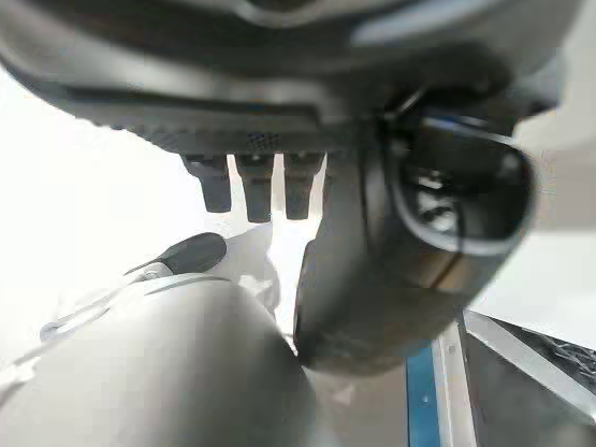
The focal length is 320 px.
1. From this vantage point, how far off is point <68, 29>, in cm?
4.5cm
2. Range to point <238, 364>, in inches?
2.6in
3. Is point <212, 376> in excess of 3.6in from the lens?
no
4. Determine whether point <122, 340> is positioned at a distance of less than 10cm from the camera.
yes
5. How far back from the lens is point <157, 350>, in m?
0.062m
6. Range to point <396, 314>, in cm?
5.3cm
